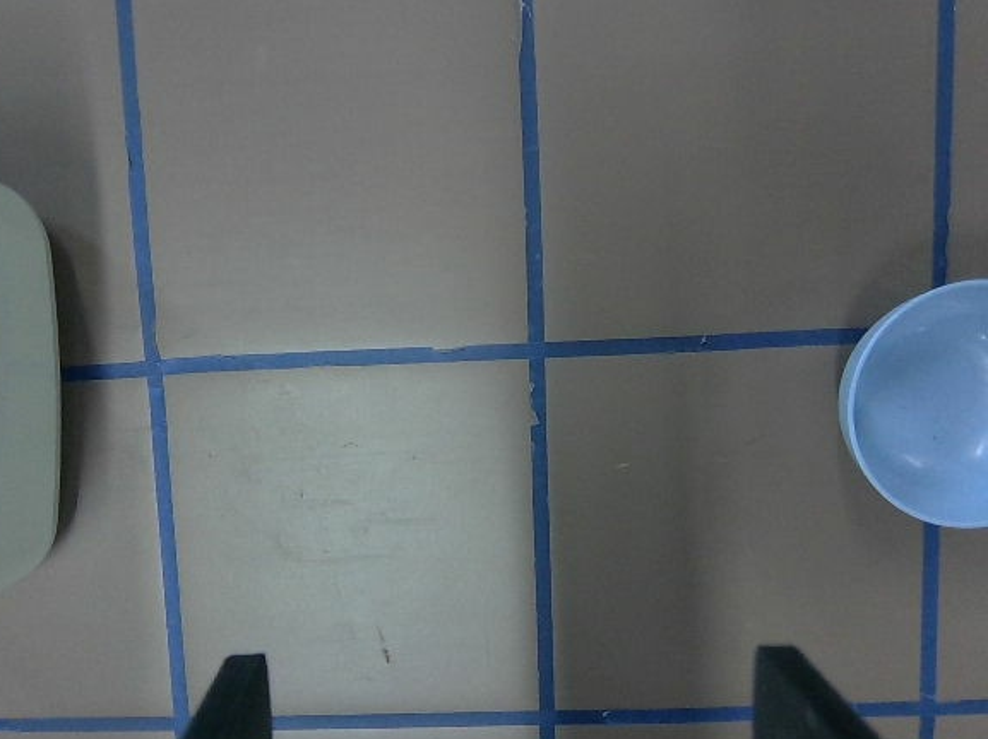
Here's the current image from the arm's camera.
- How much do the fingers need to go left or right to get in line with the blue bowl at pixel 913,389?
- 10.4 inches to the right
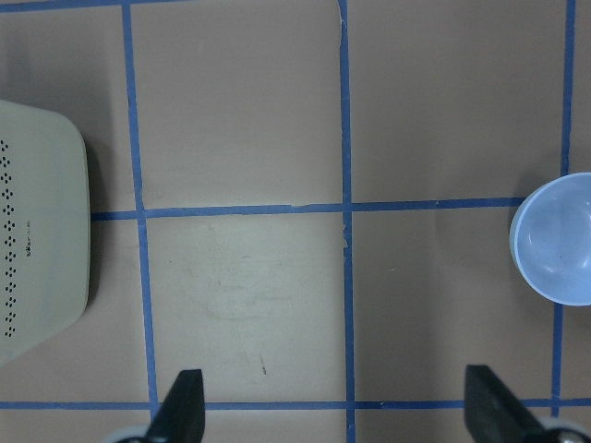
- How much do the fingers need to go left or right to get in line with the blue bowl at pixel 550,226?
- 10.4 inches to the right
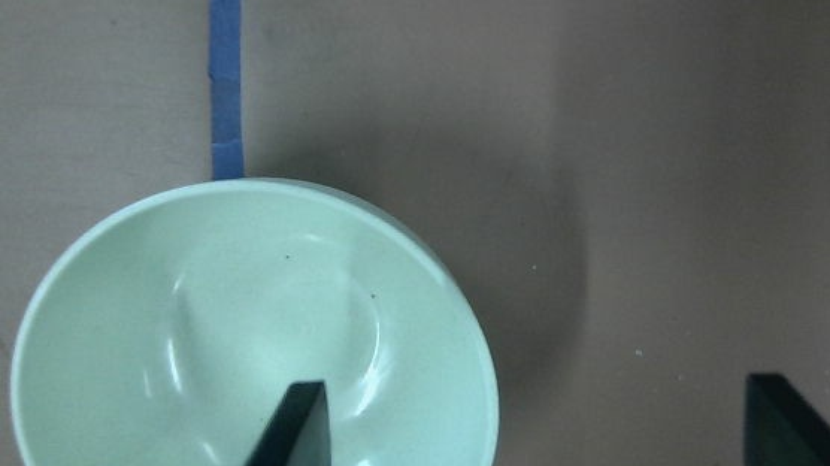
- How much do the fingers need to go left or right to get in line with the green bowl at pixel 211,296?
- 4.0 inches to the left
